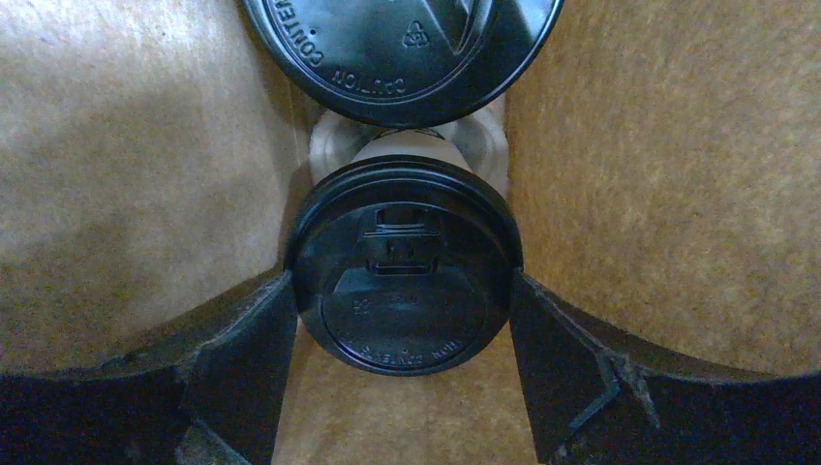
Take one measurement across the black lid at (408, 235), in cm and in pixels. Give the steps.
Physical size ≈ 7.9 cm
Edges: (373, 371), (429, 160)
Apparent size = √((429 - 373)² + (371 - 160)²) = 218 px
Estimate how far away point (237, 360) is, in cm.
9.0
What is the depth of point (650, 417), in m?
0.060
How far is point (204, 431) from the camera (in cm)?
7.6
